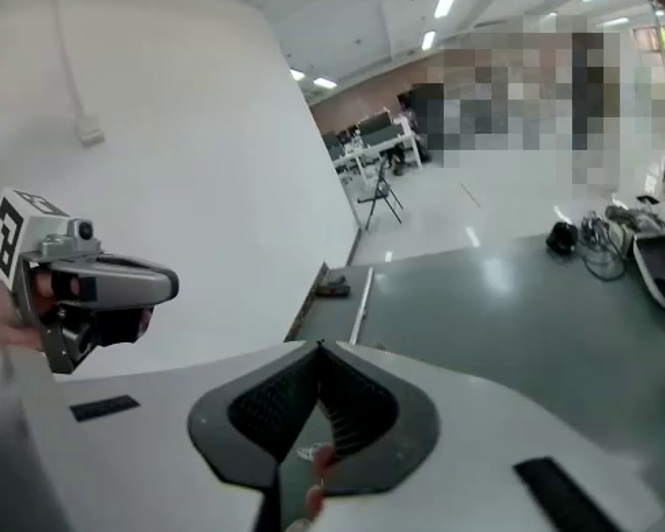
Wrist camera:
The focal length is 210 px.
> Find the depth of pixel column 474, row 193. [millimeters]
2307 mm.
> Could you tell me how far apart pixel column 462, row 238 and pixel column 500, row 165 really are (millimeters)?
2115 mm.
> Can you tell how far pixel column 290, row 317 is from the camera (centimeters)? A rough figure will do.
123 cm.
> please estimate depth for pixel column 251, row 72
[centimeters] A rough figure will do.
106 cm.
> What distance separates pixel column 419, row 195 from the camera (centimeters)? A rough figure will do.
288 cm.
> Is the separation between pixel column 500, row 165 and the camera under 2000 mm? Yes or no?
No.
